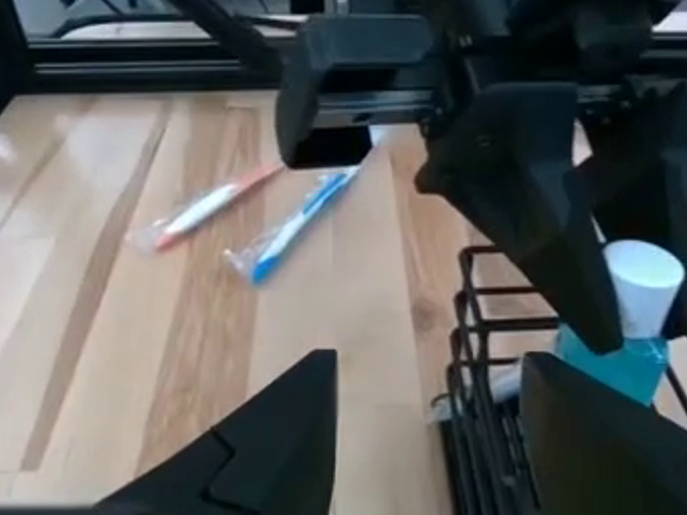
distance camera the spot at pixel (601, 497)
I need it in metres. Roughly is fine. 0.07 m
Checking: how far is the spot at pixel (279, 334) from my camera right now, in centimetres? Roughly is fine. 36 cm
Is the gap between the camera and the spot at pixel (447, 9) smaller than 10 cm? nope
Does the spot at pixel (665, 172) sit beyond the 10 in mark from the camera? nope
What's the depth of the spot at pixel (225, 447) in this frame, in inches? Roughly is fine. 3 in
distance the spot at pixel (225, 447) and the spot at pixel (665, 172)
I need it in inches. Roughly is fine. 7 in
